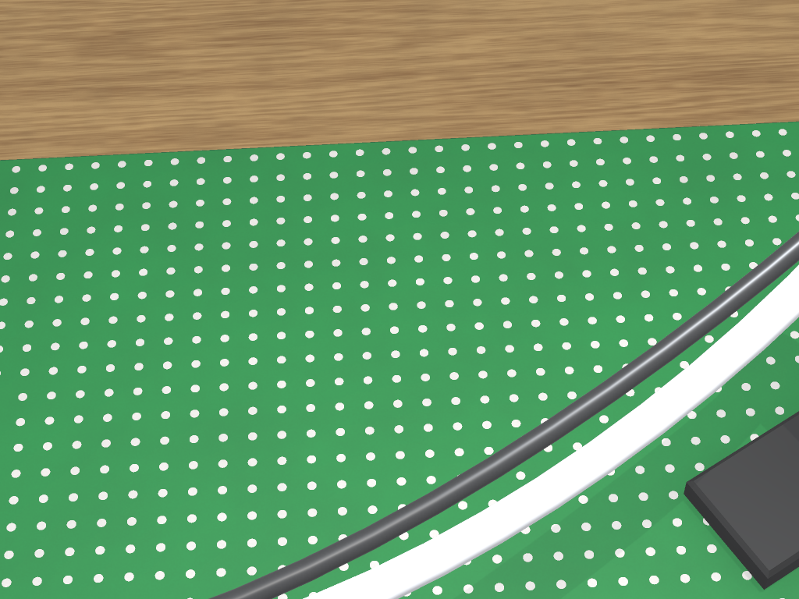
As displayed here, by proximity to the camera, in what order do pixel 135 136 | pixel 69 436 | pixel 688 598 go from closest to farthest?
pixel 688 598 → pixel 69 436 → pixel 135 136

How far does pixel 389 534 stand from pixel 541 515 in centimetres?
7.2

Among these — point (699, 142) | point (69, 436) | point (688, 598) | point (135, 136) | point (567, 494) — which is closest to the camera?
point (567, 494)

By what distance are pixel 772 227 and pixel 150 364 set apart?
29.8 centimetres

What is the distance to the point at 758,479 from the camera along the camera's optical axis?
756 millimetres

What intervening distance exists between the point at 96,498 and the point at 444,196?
0.222 metres

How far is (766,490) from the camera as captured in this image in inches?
29.63

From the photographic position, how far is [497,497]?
0.771m

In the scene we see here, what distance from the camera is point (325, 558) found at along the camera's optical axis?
53.1 centimetres

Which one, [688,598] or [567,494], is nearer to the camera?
[567,494]

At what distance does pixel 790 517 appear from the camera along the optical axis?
74.6cm

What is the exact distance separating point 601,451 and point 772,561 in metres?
0.173

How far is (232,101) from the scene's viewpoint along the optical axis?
5.936 feet

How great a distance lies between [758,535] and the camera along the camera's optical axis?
74.2 centimetres

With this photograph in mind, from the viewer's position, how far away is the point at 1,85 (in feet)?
6.002

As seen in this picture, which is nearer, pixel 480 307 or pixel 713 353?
pixel 713 353

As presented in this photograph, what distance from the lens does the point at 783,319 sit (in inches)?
23.35

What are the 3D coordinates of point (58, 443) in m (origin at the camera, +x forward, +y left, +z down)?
(0.792, 0.151, 0.064)

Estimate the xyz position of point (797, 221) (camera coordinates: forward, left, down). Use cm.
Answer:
(84.7, -18.9, -3.7)

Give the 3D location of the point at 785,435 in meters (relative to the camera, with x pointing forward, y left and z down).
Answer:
(0.767, -0.166, 0.059)

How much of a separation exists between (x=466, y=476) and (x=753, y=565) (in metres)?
0.233

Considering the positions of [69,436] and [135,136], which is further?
[135,136]

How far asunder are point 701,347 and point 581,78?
103.5 centimetres
